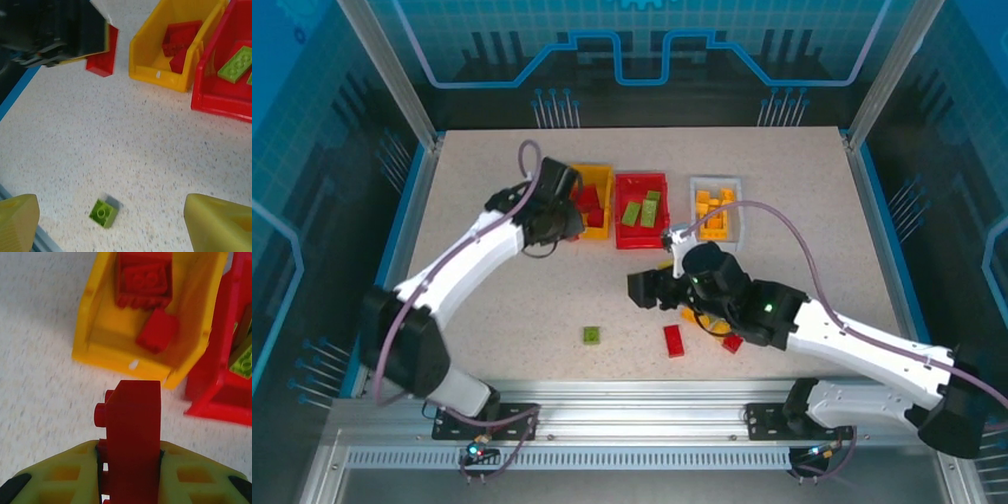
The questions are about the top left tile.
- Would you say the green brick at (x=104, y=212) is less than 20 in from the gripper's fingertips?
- yes
